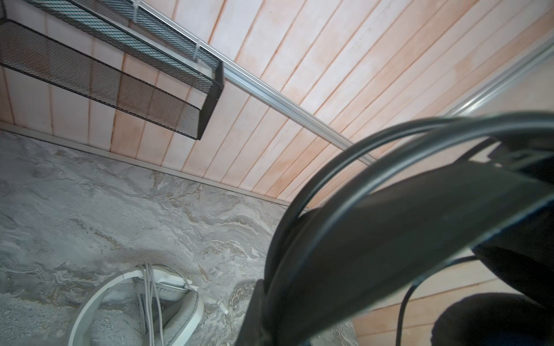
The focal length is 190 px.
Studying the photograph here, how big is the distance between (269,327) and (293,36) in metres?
0.533

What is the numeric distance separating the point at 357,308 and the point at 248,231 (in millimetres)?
657

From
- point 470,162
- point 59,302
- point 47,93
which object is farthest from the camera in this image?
point 47,93

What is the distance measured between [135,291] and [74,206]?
0.755 feet

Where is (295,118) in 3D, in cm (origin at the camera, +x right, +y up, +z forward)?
(7.1, 16.0, 56.1)

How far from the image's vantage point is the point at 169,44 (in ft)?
1.226

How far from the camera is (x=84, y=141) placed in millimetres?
538

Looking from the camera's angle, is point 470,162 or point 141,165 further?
point 141,165

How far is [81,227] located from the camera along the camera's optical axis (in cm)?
42.9

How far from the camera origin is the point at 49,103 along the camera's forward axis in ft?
1.501

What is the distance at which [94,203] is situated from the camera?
0.469 m

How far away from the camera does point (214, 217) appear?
2.101 ft

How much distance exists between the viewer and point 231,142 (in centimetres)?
64.1

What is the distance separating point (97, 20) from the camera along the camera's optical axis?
0.280 meters

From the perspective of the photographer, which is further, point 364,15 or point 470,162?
point 364,15

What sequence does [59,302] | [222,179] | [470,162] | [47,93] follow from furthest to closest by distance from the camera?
[222,179], [47,93], [59,302], [470,162]

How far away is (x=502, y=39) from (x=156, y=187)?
3.437 feet

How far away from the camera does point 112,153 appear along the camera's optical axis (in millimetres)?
568

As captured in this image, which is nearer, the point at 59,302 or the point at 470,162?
the point at 470,162

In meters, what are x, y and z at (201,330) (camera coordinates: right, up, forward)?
(-0.163, -0.335, 0.455)

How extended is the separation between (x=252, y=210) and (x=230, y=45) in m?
0.507

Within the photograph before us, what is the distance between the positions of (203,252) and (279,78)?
0.499 m

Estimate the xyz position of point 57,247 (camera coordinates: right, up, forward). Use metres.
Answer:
(-0.431, -0.130, 0.391)
